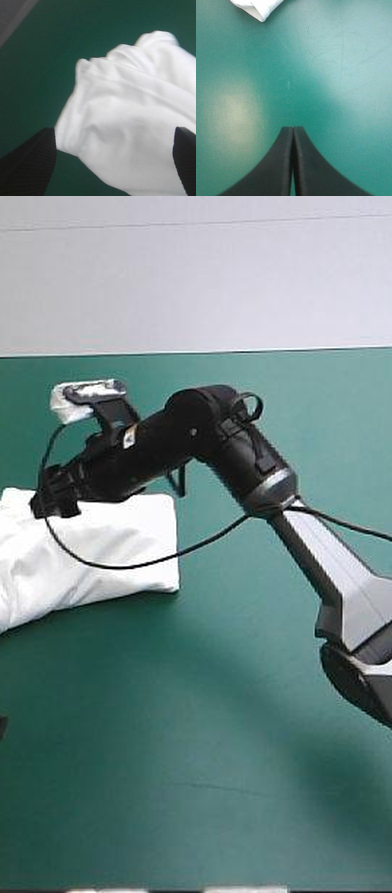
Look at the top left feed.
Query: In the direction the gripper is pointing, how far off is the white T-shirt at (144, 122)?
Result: Close to 12.0 cm.
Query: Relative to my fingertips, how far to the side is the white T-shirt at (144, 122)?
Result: It comes to 4.0 cm to the right.
